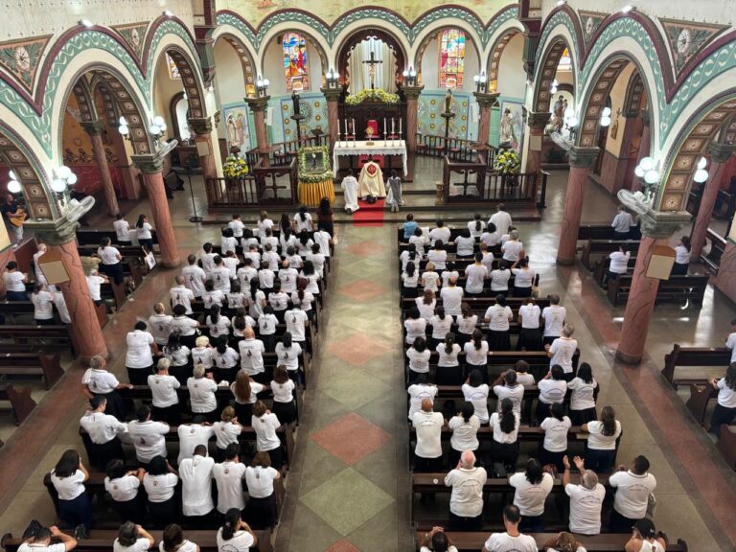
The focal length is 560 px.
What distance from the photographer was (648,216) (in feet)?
32.6

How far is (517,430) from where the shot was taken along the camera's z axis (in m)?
7.65

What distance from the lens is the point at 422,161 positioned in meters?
23.3

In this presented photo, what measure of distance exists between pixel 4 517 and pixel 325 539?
15.1ft

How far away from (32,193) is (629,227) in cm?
1366

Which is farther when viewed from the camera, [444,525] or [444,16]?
[444,16]

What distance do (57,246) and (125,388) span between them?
3177 millimetres

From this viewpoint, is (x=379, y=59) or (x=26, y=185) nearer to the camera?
(x=26, y=185)

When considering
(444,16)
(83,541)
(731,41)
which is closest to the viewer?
(83,541)

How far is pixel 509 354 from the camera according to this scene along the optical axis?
965 cm

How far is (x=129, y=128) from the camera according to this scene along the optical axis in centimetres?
1390

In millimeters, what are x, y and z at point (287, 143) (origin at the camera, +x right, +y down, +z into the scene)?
(-3423, -5677, 24094)

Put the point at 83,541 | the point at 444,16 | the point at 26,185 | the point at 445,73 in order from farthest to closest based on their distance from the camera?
the point at 445,73
the point at 444,16
the point at 26,185
the point at 83,541

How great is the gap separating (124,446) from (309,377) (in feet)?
11.0

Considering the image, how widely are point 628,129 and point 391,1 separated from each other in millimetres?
9485

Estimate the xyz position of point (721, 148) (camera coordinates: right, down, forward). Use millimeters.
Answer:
(8507, -3082, 13570)

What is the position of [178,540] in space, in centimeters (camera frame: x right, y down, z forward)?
(-186, 259, 554)

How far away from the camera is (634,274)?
10.7 meters

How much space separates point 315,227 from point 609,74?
8.20 meters

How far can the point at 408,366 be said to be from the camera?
32.4 feet

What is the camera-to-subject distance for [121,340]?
39.7 feet

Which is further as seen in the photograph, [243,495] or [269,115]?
[269,115]

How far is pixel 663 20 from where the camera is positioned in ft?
31.0
